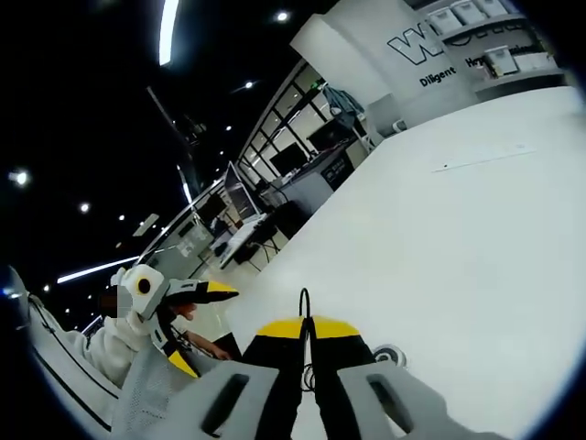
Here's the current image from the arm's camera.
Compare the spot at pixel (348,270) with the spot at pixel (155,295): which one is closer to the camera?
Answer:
the spot at pixel (155,295)
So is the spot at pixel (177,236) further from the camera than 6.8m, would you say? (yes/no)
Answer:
no
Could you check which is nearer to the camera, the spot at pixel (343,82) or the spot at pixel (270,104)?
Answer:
the spot at pixel (343,82)
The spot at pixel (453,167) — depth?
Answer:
0.34m
